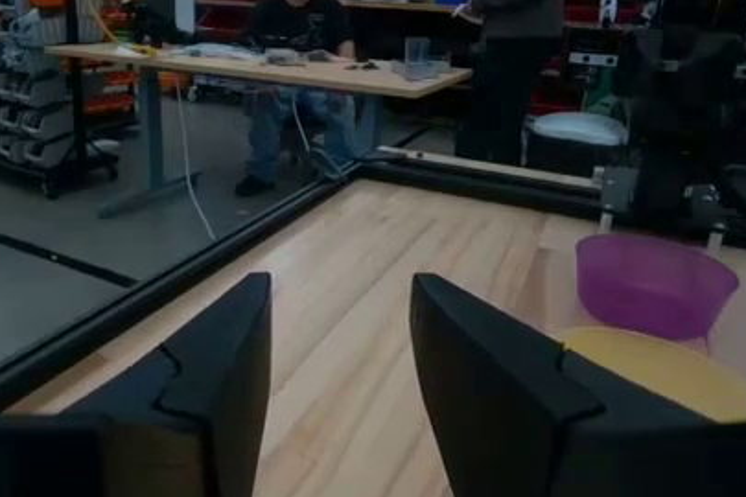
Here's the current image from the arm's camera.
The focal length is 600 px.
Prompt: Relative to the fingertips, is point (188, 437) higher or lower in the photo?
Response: Point (188, 437) is lower in the photo.

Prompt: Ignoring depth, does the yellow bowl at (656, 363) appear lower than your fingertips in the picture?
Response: Yes.

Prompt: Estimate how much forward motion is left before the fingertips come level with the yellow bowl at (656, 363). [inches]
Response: About 8.6 in, forward only.

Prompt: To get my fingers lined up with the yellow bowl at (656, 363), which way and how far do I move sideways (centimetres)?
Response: Looks like 21.4 cm right.

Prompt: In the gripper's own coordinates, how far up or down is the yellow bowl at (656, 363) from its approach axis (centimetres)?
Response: Move the gripper 16.6 cm down.

